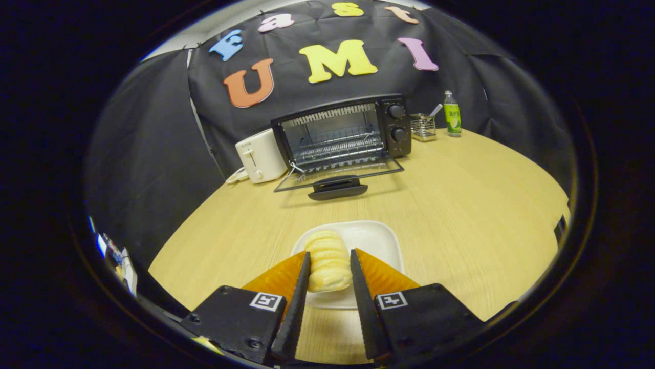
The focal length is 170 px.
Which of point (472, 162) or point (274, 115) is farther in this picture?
point (274, 115)

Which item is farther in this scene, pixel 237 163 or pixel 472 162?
pixel 237 163

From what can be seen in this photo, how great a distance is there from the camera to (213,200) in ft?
1.753

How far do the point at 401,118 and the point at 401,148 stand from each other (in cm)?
8.9

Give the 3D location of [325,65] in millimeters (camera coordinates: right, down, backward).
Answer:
(-29, -707, -594)

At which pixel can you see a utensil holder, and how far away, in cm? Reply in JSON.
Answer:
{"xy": [423, 126], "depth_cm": 47.1}

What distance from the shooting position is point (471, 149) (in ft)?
1.202

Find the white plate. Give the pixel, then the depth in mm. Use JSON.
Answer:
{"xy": [378, 238], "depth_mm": 207}

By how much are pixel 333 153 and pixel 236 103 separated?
0.718 metres

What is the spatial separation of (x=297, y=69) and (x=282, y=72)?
0.076 m

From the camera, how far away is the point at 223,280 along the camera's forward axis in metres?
0.184

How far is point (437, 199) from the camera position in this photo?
238 mm

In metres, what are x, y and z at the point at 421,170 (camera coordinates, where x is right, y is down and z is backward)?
(0.201, -0.052, -0.337)

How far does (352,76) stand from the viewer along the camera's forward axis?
61.5cm

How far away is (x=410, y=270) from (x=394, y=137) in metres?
0.329

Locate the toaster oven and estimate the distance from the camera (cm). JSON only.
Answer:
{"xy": [343, 130], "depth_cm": 55.8}

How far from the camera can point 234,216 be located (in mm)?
370

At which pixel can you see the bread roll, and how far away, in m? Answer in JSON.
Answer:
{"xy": [327, 262], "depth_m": 0.128}

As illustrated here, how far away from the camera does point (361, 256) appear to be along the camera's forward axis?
13.2 centimetres

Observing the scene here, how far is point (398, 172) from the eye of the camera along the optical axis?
14.00 inches

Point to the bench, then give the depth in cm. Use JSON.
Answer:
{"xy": [460, 205], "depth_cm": 20.7}

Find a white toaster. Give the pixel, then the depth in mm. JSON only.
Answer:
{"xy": [260, 155], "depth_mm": 443}

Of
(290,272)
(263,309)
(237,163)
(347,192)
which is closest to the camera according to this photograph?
(263,309)
